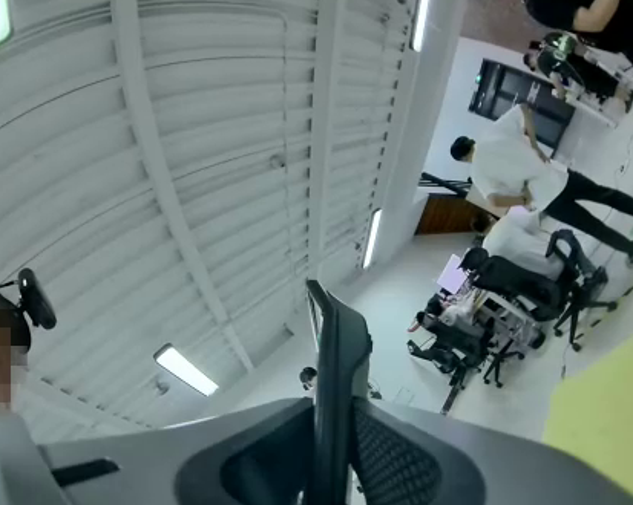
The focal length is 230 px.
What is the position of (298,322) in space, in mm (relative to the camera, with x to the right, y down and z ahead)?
(-325, 1189, 3820)

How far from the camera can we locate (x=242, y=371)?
3.285 metres

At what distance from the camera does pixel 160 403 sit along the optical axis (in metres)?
2.233

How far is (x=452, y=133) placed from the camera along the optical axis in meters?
5.616

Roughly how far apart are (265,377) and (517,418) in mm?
3409

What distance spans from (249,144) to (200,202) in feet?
2.054

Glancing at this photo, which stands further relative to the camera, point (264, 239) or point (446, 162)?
point (446, 162)

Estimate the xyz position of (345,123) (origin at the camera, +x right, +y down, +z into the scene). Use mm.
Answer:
(314, -1491, 2528)

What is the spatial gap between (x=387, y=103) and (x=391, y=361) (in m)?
3.846

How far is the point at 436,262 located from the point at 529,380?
11.363ft

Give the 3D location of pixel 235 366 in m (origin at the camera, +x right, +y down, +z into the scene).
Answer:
(-1.245, 1.670, 3.086)

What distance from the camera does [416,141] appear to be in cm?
349.4

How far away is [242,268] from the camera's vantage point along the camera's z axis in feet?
8.053

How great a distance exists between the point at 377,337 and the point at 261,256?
97.28 inches

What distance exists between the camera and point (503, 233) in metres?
1.579

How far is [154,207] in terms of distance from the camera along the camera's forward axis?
1534 millimetres

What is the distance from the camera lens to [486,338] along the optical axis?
2112mm

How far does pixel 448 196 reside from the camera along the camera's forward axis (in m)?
5.026

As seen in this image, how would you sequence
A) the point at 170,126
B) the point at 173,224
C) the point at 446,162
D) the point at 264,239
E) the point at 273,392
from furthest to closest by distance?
the point at 446,162 → the point at 273,392 → the point at 264,239 → the point at 173,224 → the point at 170,126

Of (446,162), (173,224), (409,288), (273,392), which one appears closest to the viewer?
(173,224)

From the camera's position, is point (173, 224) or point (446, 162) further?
point (446, 162)

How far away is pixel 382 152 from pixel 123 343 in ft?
12.760

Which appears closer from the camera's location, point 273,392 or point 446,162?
point 273,392
